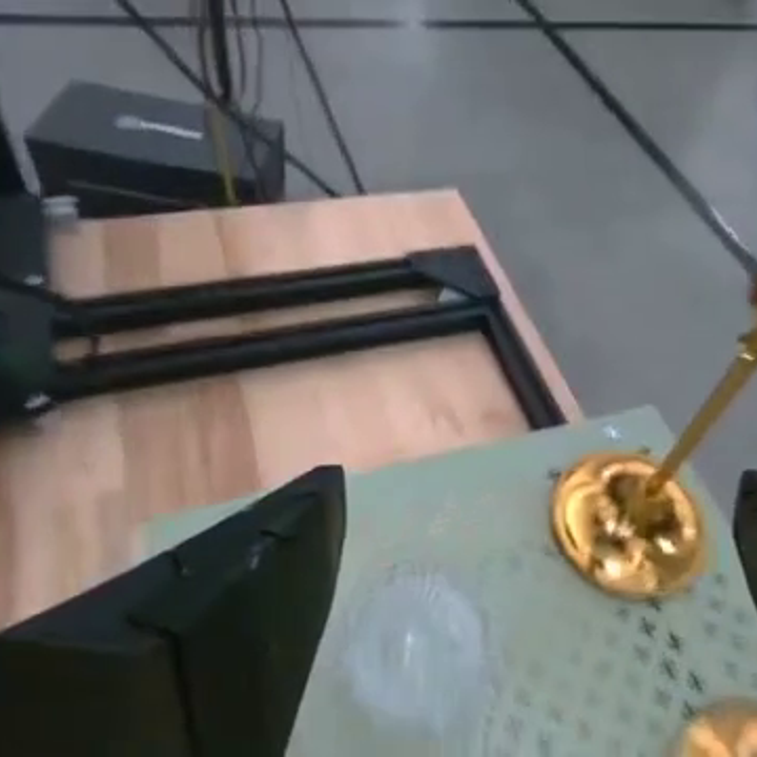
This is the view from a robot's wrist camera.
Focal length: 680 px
in the cam frame, jaws up or down toward the gold candlestick at pixel x=629, y=533

down

Give the depth of the gold candlestick at pixel x=629, y=533 relative to the camera.

27.6 cm

Do I correct left or right to get aligned with the gold candlestick at pixel x=629, y=533?

right

